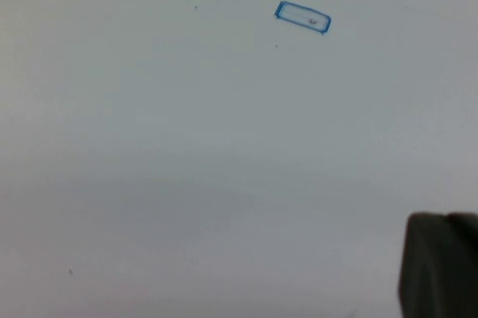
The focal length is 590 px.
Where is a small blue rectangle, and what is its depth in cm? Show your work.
Position in the image: (306, 17)
Endpoints: (278, 7), (329, 25)
Size in the image = sqrt((329 - 278)^2 + (25 - 7)^2) = 54 px
Physical size ≈ 3.8 cm
Depth = focal length * physical size / size in the image = 590 * 3.8 / 54 = 41.5 cm
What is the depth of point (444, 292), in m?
0.085
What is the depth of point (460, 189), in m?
0.328
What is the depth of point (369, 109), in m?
0.360
